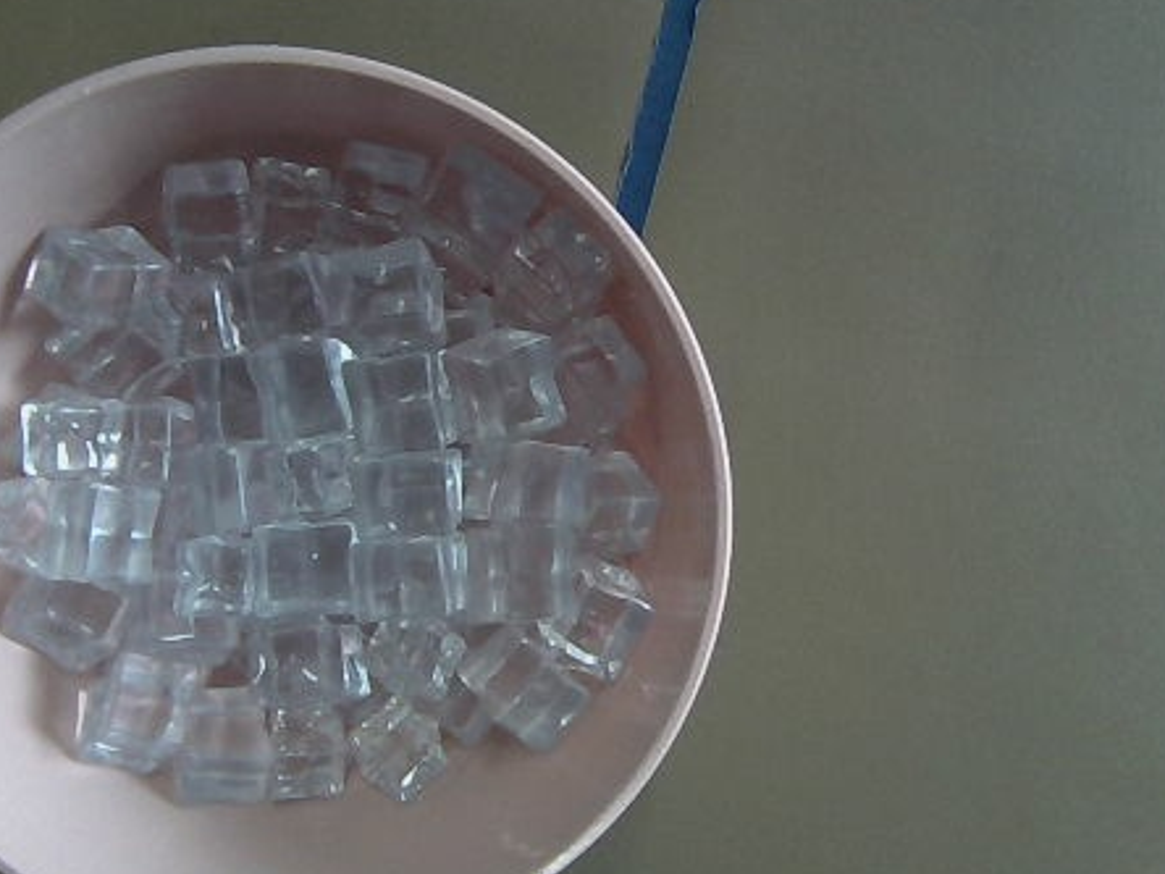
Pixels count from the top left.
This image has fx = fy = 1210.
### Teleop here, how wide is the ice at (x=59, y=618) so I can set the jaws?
3 centimeters.

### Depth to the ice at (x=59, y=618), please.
31 centimeters.

